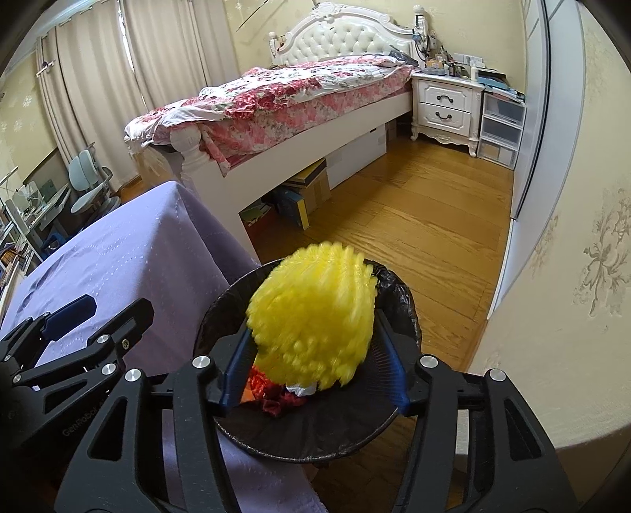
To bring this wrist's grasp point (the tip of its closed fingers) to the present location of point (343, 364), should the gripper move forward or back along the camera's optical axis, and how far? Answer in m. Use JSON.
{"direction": "back", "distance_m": 0.037}

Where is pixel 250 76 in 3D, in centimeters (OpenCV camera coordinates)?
(-66.1, -177.6, 188.0)

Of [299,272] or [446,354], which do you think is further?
[446,354]

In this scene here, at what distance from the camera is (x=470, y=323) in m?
0.663

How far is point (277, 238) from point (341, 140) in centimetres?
57.5

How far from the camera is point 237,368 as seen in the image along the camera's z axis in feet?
0.248

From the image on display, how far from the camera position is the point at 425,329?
69.2 centimetres

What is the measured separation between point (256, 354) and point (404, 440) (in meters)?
0.645

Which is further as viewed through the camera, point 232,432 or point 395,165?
point 395,165

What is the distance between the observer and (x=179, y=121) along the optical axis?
0.489 metres

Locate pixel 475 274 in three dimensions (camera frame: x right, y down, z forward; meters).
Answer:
(0.606, 0.073, 0.789)

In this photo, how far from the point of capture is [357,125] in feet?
3.781

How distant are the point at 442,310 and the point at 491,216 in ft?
2.098

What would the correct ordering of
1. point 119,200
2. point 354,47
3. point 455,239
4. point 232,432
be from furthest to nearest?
point 119,200 > point 354,47 > point 455,239 > point 232,432

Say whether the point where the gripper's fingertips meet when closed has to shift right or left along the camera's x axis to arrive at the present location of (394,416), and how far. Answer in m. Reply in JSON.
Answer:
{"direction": "right", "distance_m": 0.069}

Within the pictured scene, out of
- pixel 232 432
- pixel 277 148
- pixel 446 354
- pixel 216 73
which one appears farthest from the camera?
pixel 216 73

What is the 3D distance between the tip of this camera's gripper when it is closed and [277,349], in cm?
3.9

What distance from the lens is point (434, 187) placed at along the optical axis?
47.12 inches

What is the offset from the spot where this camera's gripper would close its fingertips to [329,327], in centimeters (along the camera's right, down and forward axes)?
(0.4, -0.9, -3.9)

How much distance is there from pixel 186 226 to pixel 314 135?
83.9 centimetres

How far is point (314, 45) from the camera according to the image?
72.09 inches

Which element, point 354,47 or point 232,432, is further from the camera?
point 354,47

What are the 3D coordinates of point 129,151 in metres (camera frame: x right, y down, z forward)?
(-1.653, -0.911, 1.531)

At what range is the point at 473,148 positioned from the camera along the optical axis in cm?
135.4

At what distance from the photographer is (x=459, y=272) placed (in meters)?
0.811

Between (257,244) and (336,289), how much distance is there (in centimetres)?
101.6

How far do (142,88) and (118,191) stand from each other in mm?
1251
